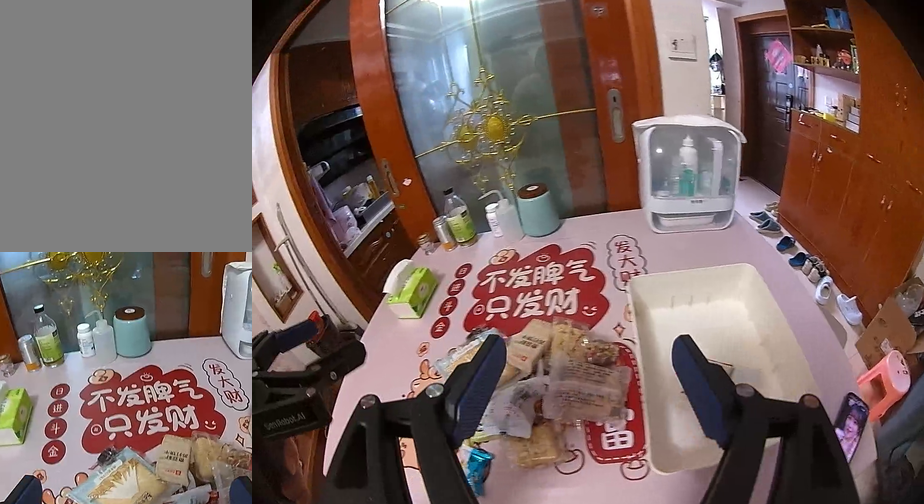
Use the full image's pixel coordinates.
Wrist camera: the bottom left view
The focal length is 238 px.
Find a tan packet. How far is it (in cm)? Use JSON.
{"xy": [174, 459], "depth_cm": 42.5}
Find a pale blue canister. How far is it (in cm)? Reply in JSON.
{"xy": [132, 331], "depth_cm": 65.5}
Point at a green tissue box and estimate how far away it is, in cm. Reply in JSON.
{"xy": [6, 416], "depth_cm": 48.0}
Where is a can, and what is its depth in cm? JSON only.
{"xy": [29, 353], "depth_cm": 67.1}
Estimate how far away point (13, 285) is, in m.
0.606
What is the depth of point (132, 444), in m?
0.491
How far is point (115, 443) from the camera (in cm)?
49.8
